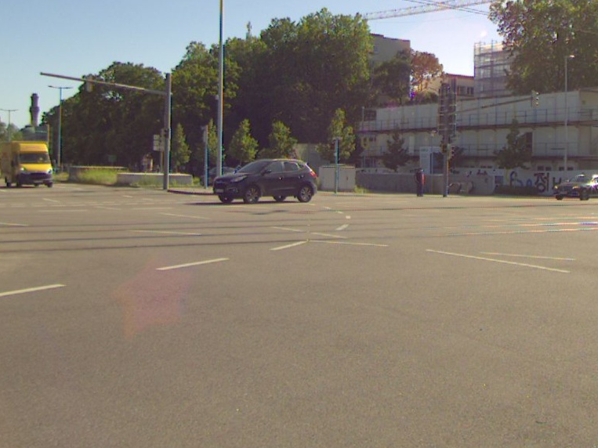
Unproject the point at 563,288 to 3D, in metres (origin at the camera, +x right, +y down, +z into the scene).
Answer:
(2.94, 0.68, 8.55)

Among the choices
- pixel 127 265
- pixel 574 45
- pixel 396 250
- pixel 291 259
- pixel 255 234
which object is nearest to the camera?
pixel 127 265

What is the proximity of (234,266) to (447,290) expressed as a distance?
2658mm

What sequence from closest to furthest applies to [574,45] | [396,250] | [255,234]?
[396,250]
[255,234]
[574,45]

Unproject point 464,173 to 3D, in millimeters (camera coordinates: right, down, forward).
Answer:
(13228, -3882, 60959)

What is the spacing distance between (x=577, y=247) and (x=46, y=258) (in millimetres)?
8062

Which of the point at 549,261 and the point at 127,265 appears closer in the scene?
the point at 127,265

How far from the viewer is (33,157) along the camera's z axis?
1860 inches

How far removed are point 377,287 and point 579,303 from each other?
2.07 m

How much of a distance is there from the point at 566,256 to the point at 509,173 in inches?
2210

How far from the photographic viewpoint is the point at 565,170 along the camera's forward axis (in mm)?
62255

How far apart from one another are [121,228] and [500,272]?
7.42m

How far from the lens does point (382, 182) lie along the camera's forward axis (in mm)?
65326

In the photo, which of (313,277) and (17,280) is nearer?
(17,280)

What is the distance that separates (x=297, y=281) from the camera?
8.49 meters

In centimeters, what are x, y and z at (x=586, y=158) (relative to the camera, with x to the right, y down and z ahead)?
(2465, -537, 6474)

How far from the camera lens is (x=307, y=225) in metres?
15.6

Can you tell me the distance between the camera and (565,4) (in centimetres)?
7161

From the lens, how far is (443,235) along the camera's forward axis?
14.0 metres

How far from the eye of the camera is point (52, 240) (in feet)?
38.7

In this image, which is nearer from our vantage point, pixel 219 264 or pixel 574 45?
pixel 219 264

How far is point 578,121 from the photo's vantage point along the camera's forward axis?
6397 centimetres

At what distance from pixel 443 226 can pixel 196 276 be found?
8435mm
